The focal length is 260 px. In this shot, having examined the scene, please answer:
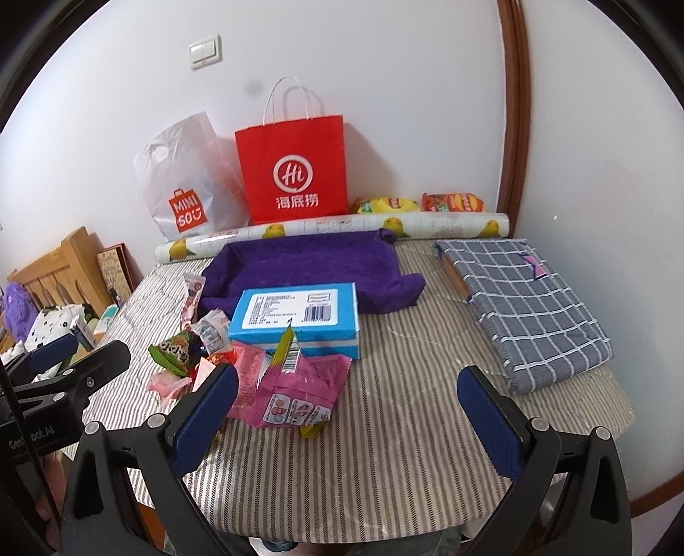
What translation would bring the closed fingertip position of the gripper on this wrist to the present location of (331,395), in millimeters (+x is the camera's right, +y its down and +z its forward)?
(-17, 68, 121)

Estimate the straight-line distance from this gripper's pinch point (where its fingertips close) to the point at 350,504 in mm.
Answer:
167

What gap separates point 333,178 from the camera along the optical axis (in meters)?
0.53

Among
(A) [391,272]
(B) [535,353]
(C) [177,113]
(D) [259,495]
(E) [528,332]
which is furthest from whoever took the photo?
(C) [177,113]

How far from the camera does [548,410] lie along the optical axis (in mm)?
229

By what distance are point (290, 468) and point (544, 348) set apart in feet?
1.13

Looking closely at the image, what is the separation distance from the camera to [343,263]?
1.626 ft

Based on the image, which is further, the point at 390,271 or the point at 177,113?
the point at 177,113

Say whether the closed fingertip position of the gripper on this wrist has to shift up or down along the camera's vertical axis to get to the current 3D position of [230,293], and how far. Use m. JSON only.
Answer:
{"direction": "up", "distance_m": 0.033}

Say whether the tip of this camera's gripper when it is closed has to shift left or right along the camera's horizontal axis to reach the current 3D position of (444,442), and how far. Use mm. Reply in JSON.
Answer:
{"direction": "right", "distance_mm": 98}

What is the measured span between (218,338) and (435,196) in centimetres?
59.7

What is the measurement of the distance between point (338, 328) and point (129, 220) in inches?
33.35

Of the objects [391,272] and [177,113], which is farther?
[177,113]

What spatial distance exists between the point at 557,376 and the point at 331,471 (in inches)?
11.25

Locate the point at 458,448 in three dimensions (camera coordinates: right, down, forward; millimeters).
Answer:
(114, 161, 219)

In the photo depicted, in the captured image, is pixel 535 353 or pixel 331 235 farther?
pixel 331 235

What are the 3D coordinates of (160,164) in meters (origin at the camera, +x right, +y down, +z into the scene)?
(-0.406, -0.276, 0.418)

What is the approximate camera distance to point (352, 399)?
277mm

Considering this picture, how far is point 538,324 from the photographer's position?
1.029 feet

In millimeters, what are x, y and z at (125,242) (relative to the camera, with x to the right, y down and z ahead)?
(-792, -172, 680)

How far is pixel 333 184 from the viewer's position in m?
0.53

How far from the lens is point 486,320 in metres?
0.33

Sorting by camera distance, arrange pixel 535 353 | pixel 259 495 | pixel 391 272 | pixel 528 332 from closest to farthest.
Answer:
1. pixel 259 495
2. pixel 535 353
3. pixel 528 332
4. pixel 391 272

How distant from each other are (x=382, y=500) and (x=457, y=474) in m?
0.08

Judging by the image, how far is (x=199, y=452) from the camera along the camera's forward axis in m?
0.07

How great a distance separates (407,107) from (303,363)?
0.62m

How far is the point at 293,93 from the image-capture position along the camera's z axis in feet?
1.61
